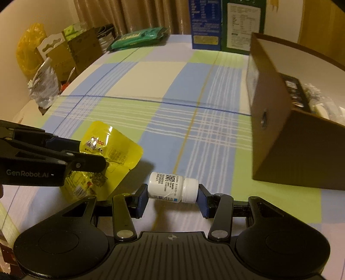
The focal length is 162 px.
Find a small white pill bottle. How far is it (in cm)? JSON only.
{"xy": [172, 187], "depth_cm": 13.2}
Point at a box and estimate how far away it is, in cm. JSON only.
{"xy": [280, 120], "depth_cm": 11.2}
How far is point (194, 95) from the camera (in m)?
0.294
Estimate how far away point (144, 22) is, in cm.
116.0
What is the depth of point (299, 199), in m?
0.155
